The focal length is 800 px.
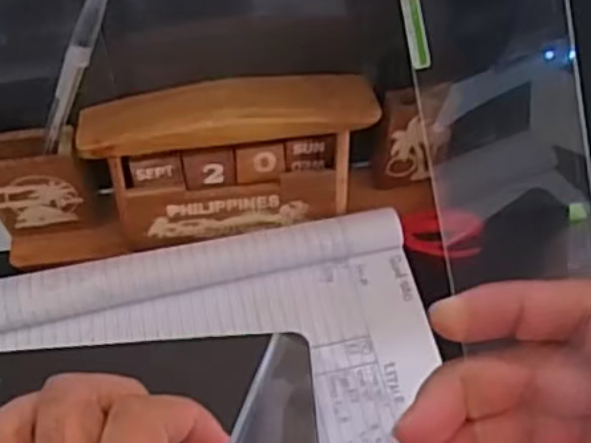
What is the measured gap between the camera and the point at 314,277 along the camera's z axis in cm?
39.8

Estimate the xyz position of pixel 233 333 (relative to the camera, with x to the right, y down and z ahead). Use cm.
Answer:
(-3.0, 5.5, 39.0)

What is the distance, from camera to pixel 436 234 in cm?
43.0

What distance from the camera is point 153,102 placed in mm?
379

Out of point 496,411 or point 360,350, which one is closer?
point 496,411

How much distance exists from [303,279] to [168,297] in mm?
67

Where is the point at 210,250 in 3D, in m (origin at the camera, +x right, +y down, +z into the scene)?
(-0.042, 0.014, 0.395)

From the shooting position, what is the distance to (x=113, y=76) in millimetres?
379

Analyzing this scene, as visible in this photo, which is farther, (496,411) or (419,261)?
(419,261)

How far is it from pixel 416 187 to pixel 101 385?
21.1 cm

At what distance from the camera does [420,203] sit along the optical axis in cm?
43.0

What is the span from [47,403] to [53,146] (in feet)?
0.480

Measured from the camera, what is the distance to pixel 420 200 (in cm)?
43.0

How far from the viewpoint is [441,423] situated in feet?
0.842

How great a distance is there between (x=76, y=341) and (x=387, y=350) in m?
0.150

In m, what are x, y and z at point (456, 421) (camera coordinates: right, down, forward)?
(0.051, 0.064, 0.258)

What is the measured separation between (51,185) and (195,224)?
0.242 feet

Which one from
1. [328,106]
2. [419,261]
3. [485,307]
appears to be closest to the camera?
[485,307]

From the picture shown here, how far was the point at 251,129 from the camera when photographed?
373mm

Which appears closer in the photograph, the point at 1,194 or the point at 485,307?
the point at 485,307

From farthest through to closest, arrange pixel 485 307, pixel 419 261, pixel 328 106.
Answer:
pixel 419 261 > pixel 328 106 > pixel 485 307

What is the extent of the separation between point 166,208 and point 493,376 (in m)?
0.196

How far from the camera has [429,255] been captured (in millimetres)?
433
